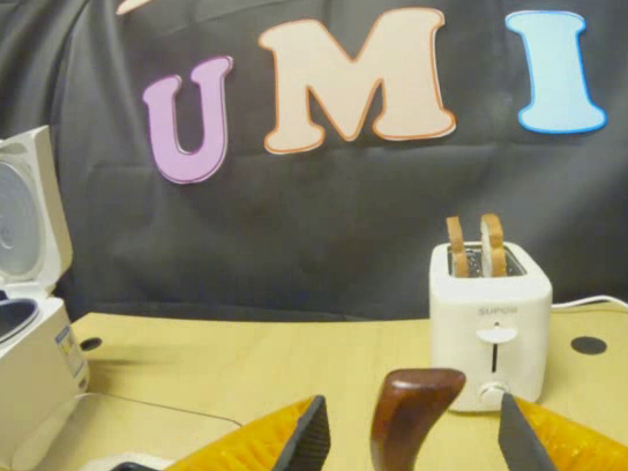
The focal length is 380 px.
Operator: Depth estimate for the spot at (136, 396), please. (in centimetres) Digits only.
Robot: 45.5
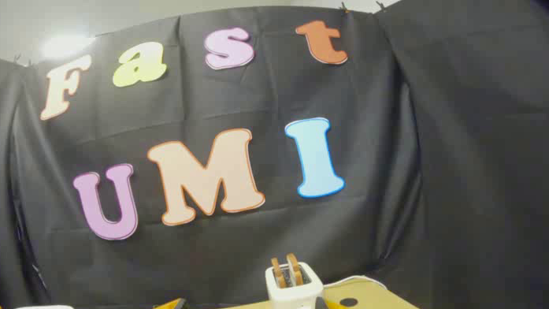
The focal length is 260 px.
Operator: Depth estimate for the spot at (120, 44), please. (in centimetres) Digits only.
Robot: 88.5
